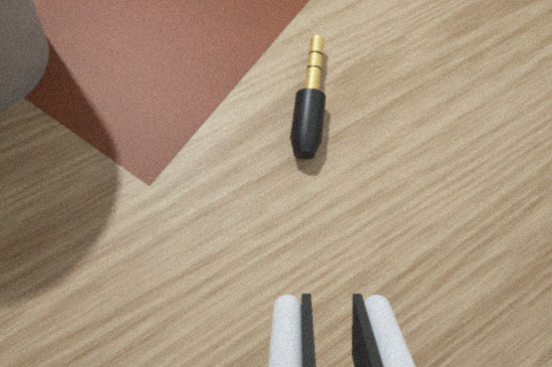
Measured at the fingertips, my distance to the plug is 10.4 cm.
From the hand camera's perspective, the surface at (508,155) is offset from the gripper centerline by 2.2 cm up.
Pointing the fingers straight at the surface at (29,164) calls for a shift of 11.1 cm to the left and 2.2 cm up.
In the gripper's forward direction, the gap from the tips to the surface at (29,164) measures 8.3 cm.
In this image, the depth of the surface at (536,136) is roughly 22.0 cm.
